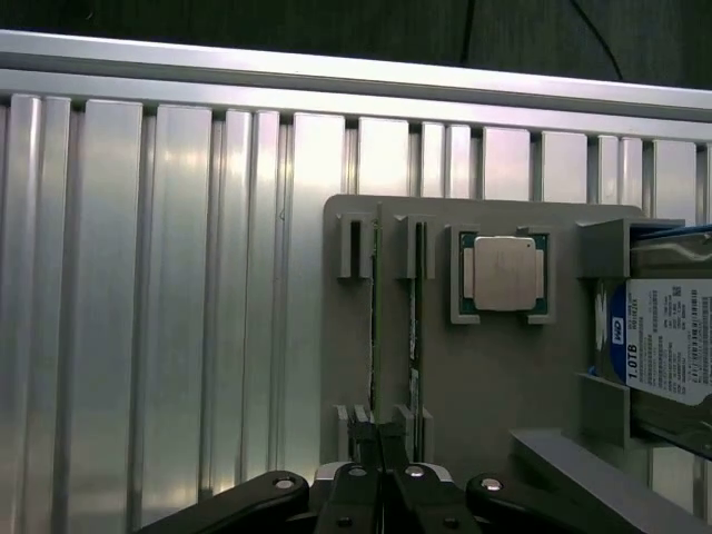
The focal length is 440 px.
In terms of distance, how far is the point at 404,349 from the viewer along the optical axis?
25.8 cm

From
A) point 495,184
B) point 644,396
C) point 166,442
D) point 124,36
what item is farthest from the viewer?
point 124,36

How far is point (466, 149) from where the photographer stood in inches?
10.88

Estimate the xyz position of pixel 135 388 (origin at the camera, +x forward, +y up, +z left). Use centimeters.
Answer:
(25.0, -6.7, 12.7)

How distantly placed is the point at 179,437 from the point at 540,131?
11.51 inches

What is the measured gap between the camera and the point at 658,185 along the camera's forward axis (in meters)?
0.290

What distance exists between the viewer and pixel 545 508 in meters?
0.092

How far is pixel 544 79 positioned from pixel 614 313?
6.13 inches

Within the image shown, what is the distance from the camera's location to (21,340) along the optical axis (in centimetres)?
24.3

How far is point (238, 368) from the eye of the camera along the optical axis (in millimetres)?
257

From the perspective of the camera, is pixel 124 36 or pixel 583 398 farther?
pixel 124 36

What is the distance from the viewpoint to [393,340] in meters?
0.258

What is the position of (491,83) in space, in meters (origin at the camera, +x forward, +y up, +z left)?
(0.279, 0.121, -0.087)

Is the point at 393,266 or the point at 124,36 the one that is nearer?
the point at 393,266

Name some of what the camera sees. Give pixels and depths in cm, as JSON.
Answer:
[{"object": "CPU chip", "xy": [504, 273], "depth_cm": 25.4}, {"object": "grey holder", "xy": [445, 367], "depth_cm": 26.1}, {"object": "blue-labelled hard drive", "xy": [668, 345], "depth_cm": 21.4}]

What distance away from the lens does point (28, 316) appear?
0.244m

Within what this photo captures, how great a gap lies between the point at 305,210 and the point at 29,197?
0.156 metres

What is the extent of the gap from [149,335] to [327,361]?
4.08 inches
